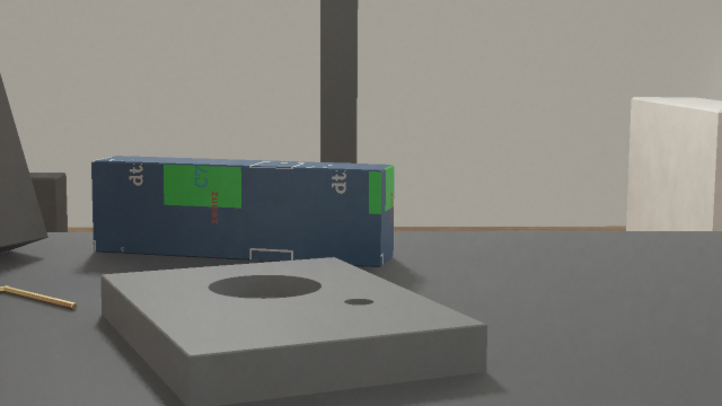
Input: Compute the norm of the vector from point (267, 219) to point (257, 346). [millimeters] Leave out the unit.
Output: 228
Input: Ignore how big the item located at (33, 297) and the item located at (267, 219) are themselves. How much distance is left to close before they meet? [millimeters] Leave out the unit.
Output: 100
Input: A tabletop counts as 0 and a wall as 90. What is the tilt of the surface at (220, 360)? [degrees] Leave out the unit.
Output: 89
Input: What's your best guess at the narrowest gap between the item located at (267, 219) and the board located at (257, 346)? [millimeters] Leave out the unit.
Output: 64
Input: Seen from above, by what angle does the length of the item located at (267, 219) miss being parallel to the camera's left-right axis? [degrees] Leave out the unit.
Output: 14
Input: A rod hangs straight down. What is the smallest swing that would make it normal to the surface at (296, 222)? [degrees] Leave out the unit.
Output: 90
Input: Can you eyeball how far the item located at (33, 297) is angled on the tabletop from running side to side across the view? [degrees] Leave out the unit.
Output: 40
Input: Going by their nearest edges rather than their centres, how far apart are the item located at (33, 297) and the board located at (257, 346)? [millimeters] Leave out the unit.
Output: 14
